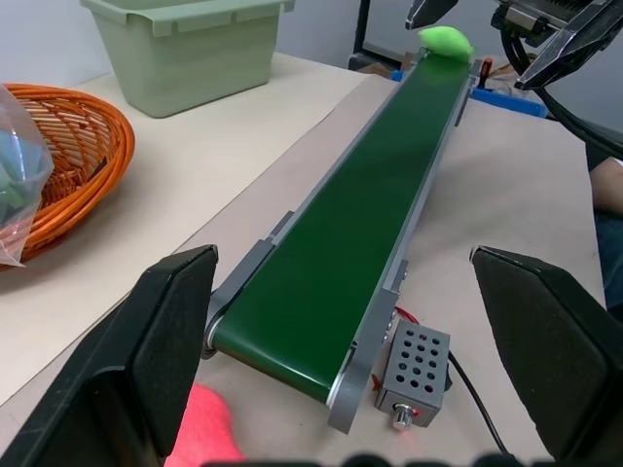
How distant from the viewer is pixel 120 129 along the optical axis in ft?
1.243

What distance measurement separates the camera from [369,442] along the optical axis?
24.3 centimetres

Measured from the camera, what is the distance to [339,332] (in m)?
0.227

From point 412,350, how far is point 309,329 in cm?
8.3

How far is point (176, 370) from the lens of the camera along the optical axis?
0.239 ft

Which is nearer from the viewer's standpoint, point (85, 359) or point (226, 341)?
point (85, 359)

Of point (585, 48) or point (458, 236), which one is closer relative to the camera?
point (585, 48)

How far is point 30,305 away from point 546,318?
353 mm

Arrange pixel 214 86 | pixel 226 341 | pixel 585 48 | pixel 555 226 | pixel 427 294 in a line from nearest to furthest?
1. pixel 585 48
2. pixel 226 341
3. pixel 427 294
4. pixel 555 226
5. pixel 214 86

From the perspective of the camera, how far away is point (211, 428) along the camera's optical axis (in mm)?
206

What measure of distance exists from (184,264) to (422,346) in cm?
22.4

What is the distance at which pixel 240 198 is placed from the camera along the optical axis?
0.422 meters

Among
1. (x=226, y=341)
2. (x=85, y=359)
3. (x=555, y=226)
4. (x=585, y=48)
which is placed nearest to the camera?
(x=85, y=359)

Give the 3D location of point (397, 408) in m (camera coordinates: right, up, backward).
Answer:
(0.056, -0.112, -0.248)

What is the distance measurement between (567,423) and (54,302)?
34.5cm

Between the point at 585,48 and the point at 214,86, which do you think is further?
the point at 214,86

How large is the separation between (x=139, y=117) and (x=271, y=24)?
236 millimetres

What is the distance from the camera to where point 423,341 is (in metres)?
0.268

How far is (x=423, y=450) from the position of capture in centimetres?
24.2

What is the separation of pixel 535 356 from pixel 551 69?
145mm

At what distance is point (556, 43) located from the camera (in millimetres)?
167

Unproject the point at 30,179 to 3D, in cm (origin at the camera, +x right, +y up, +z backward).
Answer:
(-21.4, 4.3, -29.0)

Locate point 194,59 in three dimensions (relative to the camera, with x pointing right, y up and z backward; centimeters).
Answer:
(-15.1, 22.8, -49.4)
